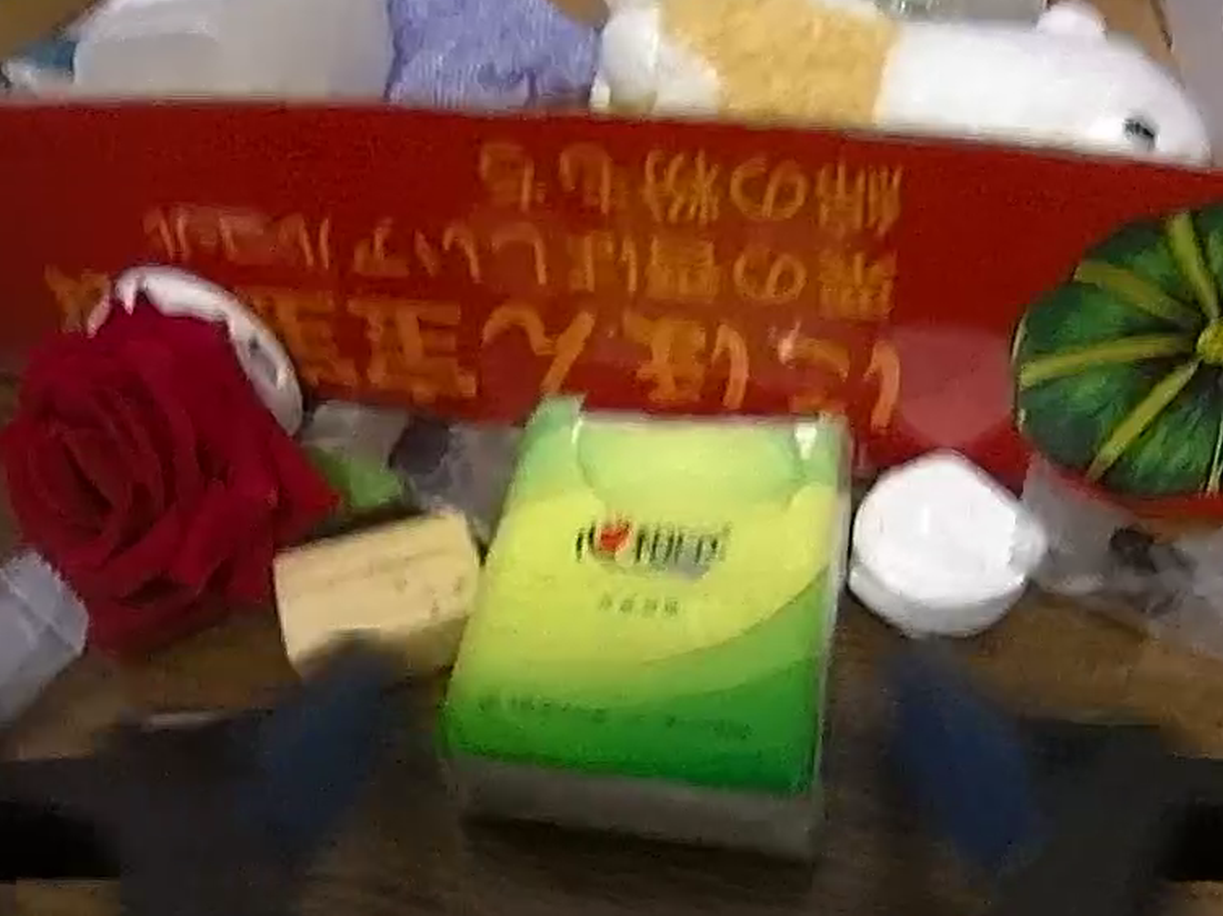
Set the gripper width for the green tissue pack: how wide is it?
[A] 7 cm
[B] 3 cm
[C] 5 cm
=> C
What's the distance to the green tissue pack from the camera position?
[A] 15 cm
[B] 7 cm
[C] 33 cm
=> A
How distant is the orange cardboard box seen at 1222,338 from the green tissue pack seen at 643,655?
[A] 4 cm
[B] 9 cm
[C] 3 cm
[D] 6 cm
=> B
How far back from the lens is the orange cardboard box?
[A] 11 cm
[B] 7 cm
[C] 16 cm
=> C
